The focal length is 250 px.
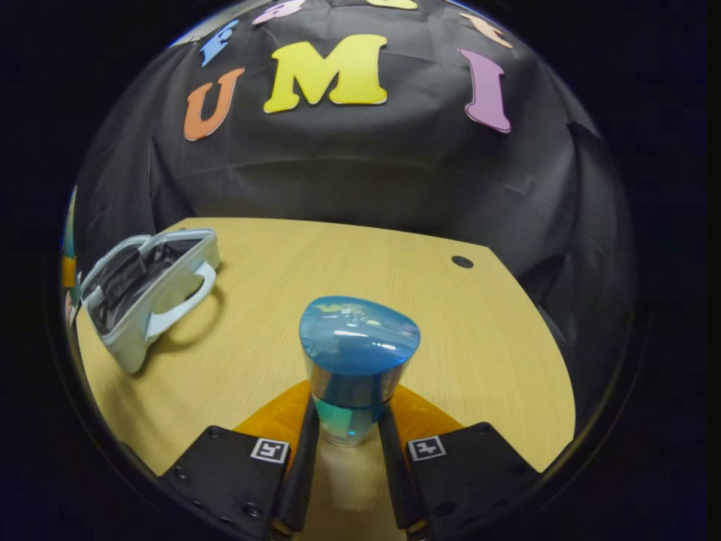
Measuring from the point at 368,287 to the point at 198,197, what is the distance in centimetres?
69.2

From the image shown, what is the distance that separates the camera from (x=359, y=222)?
0.72 meters

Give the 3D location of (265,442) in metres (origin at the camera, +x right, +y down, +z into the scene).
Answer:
(-0.034, 0.071, 0.064)

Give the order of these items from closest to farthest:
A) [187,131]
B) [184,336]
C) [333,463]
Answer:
[333,463] < [184,336] < [187,131]

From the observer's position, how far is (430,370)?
251 millimetres

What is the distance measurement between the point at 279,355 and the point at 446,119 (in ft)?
2.32

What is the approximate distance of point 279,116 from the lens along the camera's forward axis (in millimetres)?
551

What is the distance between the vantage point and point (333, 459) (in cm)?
14.3

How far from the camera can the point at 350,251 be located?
50.9 centimetres

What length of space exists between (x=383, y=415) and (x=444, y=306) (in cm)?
28.7

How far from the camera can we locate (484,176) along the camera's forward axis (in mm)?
598

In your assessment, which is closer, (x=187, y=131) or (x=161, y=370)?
(x=161, y=370)

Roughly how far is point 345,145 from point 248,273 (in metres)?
0.46

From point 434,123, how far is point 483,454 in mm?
718

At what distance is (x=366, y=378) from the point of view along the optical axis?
0.242ft

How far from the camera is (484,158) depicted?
0.57 m

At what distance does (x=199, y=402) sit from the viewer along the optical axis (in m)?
0.18

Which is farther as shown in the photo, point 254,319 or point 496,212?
point 496,212

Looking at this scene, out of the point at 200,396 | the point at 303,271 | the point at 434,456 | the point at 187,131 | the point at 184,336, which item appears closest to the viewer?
the point at 434,456

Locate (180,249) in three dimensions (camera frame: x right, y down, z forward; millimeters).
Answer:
(-328, -55, 367)

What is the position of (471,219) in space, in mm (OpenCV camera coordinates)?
(332, -178, 677)

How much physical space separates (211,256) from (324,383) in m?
0.37

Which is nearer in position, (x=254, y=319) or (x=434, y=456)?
(x=434, y=456)
